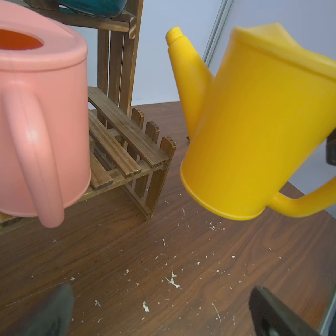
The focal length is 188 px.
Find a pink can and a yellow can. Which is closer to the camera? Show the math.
Pink can: pixel (0, 101), depth: about 9.7 cm
Yellow can: pixel (253, 131), depth: about 12.6 cm
Comparison: 9.7 < 12.6
Answer: pink can
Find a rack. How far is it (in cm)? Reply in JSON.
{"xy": [122, 131], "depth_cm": 27.9}
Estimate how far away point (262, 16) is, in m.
0.622
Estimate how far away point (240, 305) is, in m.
0.320
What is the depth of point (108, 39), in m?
0.284
